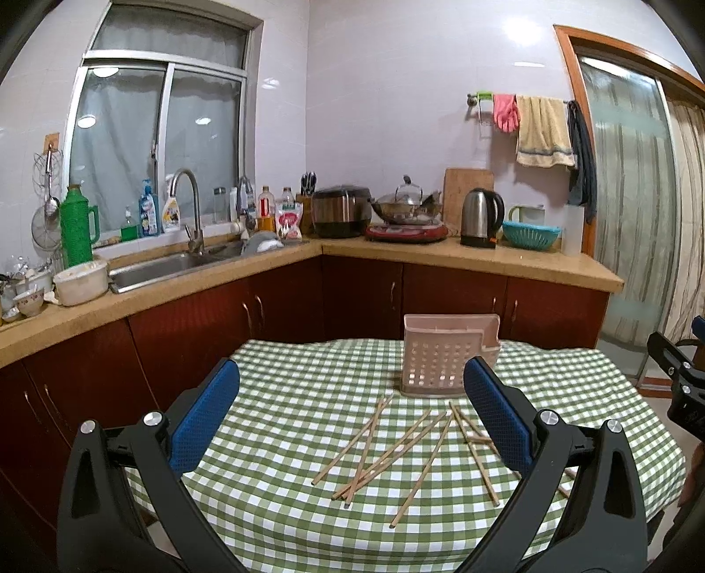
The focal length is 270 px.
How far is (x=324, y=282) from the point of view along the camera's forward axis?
44.86 inches

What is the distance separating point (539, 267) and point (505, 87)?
1005 mm

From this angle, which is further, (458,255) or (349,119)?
(349,119)

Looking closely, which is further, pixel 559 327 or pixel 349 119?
pixel 349 119

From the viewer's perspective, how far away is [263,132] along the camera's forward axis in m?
1.369

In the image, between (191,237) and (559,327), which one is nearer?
(559,327)

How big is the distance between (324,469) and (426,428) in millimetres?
182

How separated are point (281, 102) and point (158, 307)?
58.98 inches

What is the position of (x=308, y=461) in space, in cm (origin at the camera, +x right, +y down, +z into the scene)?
(-6.4, 25.7, 33.4)

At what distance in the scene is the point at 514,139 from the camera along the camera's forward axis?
1010 mm

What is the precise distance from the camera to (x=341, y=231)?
3.885 ft

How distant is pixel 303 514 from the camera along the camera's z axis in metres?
0.243

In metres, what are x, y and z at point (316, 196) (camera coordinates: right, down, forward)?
(-0.163, -0.397, 1.163)

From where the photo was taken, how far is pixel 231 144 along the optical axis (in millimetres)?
1388

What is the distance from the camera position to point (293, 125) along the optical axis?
1.542 m

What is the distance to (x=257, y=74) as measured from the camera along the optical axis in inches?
47.45

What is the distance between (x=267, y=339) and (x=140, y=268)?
56.6cm
